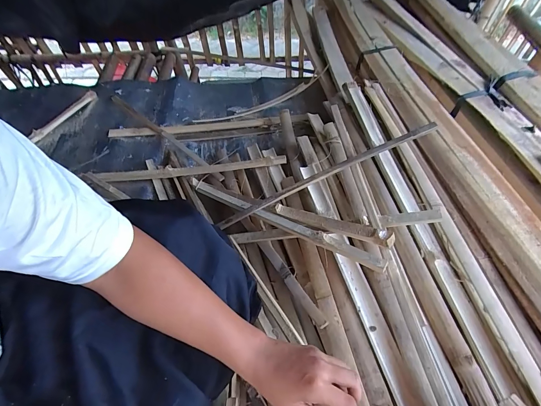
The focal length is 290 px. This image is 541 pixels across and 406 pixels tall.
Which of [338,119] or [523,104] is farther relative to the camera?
[523,104]

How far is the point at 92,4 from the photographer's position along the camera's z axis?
1198mm

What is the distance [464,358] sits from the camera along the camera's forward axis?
1.285 ft

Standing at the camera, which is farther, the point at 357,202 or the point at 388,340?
the point at 357,202

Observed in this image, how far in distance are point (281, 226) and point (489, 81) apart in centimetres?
75.7

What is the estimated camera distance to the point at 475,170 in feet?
1.981

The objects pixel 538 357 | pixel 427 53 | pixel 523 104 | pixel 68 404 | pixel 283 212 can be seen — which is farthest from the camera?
pixel 427 53

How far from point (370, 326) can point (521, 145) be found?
54.3cm

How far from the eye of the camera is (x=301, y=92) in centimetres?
105.4

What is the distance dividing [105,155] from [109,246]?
0.632 metres

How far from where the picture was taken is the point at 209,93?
1.099 meters

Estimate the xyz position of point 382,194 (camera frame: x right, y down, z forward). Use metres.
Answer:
(0.226, -0.017, 0.590)

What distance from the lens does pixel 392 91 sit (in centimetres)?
83.6

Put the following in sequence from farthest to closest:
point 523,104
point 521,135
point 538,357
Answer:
point 523,104, point 521,135, point 538,357

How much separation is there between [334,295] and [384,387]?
0.146 metres

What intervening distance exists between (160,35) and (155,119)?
79.5cm

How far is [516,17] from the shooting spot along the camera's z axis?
1.007m

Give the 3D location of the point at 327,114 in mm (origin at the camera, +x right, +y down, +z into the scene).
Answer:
(176, -273, 908)

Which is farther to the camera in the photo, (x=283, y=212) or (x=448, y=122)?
(x=448, y=122)

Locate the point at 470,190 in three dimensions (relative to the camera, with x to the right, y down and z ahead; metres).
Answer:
(0.390, -0.024, 0.564)

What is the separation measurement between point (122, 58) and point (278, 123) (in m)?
1.252

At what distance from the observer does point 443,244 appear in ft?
1.680

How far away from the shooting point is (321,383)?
319mm
